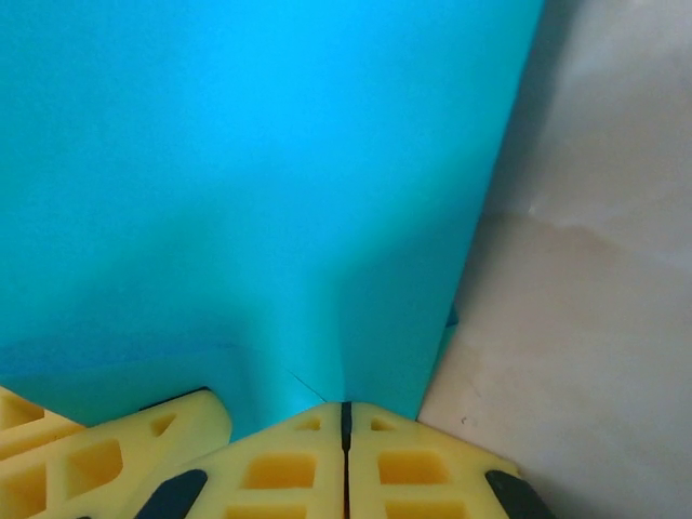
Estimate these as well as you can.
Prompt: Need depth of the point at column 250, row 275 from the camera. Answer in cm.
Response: 8.4 centimetres

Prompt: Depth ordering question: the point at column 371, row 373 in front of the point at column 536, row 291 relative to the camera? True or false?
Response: False

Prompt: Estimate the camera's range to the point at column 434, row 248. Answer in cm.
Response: 6.1 centimetres

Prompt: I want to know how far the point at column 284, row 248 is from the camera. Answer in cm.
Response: 7.7 centimetres

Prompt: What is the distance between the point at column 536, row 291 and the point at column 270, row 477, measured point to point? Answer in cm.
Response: 5.2 centimetres

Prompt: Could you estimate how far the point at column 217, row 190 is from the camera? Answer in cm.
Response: 7.1 centimetres

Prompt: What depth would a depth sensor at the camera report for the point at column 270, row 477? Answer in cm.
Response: 7.2 centimetres

